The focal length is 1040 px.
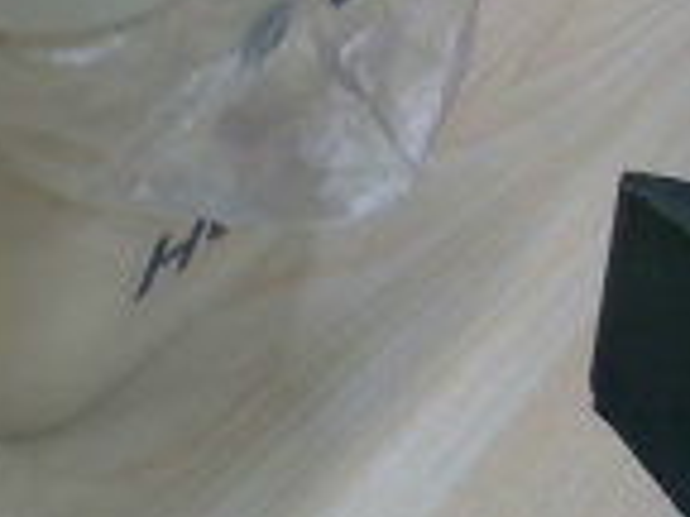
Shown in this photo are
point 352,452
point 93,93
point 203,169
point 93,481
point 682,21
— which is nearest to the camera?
point 93,93

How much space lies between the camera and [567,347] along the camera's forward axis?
0.971 feet

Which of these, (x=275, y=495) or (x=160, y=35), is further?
(x=275, y=495)

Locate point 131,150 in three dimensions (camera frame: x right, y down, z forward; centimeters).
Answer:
(-3.2, -1.6, 15.4)

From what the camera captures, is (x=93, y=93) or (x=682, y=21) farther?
(x=682, y=21)

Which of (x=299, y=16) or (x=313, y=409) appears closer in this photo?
(x=299, y=16)

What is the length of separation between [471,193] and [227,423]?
111 millimetres

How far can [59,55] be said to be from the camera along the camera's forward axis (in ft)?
0.433

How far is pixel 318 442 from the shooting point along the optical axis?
25.7 cm

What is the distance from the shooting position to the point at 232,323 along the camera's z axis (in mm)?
270

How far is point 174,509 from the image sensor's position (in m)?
0.236

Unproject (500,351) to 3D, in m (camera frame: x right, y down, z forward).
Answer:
(0.039, 0.024, 0.289)

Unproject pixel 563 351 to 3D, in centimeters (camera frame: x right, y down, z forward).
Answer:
(5.5, 2.4, 29.5)

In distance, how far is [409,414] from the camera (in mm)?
269

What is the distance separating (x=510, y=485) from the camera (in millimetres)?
265

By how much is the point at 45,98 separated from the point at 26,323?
70mm

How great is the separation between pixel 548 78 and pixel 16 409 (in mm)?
219

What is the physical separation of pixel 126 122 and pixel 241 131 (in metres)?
0.027

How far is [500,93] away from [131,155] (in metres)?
0.218

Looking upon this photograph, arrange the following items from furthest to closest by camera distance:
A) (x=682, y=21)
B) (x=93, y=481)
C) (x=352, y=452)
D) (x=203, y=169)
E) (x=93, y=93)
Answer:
(x=682, y=21) → (x=352, y=452) → (x=93, y=481) → (x=203, y=169) → (x=93, y=93)

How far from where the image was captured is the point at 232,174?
17.3cm

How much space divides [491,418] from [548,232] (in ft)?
0.229

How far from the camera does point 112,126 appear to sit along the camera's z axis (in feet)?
0.486
